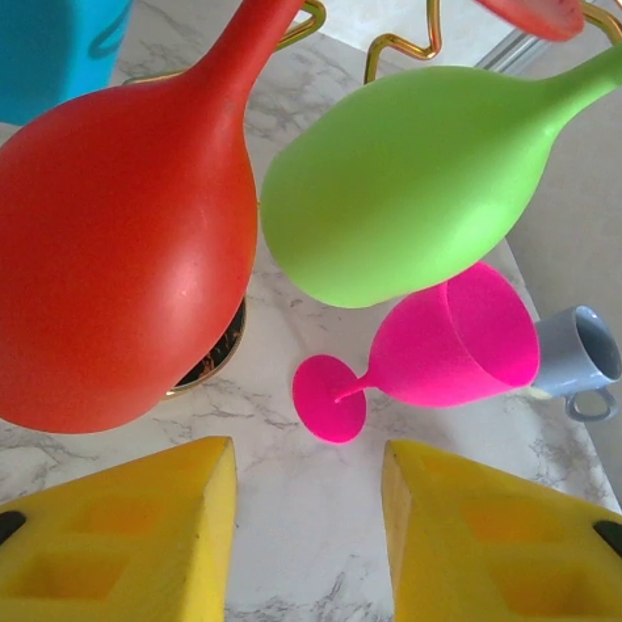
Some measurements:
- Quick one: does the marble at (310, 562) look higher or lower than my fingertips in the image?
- Lower.
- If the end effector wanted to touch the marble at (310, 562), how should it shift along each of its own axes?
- Left: 0.1 cm, down: 25.6 cm, forward: 15.1 cm.
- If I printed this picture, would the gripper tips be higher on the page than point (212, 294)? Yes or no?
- No.
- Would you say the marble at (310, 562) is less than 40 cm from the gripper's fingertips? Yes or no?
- Yes.
